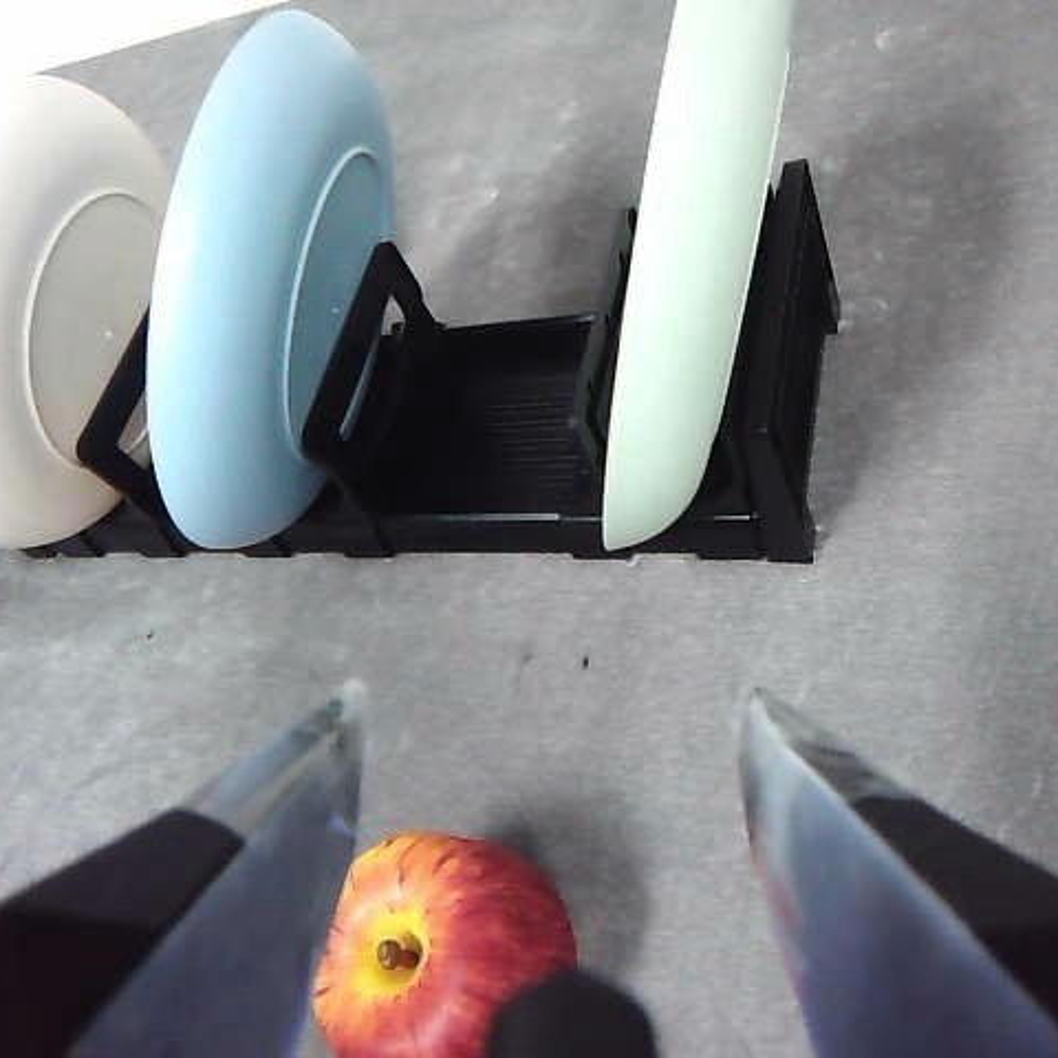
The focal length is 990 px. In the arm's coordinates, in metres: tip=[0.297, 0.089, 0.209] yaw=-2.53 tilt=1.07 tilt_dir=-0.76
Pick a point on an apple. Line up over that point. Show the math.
Apple: pixel (439, 948)
Where the gripper would land: (781, 1027)
Offset right in the picture ≈ -0.078 m
Offset up in the picture ≈ 0.012 m
Picture right, in the arm's axes = (cos(yaw), sin(yaw)) = (cos(-2.53), sin(-2.53)) = (-0.819, -0.574)
Picture up, in the arm's axes = (-sin(yaw), cos(yaw)) = (0.574, -0.819)
Move = offset right · picture right + offset up · picture up = -0.078 · (-0.819, -0.574) + 0.012 · (0.574, -0.819) = (0.071, 0.035) m
Target = tip + move = (0.297, 0.089) + (0.071, 0.035) = (0.368, 0.124) m
Length of the move = √(0.071² + 0.035²) = 0.079 m
Lined up to begin with (within 0.02 m)? 0.079 ≥ 0.02, so no
